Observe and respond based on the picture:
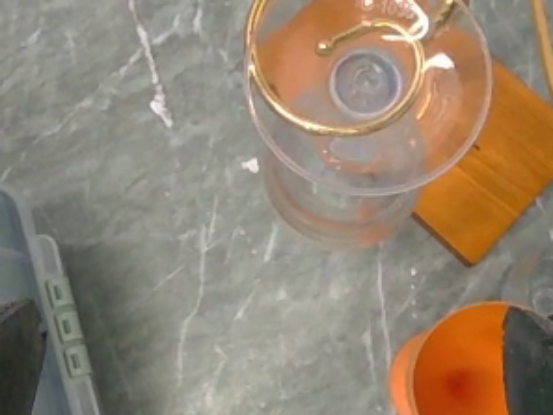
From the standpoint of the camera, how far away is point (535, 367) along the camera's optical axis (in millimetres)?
126

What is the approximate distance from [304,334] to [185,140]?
0.162 metres

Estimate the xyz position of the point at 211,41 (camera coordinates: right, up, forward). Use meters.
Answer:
(-0.047, 0.121, 0.596)

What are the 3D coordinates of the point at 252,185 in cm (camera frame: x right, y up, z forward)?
(-1.7, 1.5, 57.4)

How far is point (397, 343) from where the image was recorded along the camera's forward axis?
1.791ft

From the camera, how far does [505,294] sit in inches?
21.60

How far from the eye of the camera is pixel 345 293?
1.820 ft

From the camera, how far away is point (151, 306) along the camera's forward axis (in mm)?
560

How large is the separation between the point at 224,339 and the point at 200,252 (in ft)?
0.208

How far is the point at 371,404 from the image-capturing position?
21.22 inches

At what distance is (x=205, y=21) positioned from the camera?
0.599 m

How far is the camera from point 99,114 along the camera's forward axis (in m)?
0.589

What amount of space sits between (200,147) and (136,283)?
0.349ft

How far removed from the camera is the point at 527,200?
0.541m

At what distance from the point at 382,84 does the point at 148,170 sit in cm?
36.9

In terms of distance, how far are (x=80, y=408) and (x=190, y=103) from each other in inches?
9.50

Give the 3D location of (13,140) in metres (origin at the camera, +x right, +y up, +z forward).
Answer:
(-0.190, 0.048, 0.589)

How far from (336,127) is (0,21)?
1.496 ft
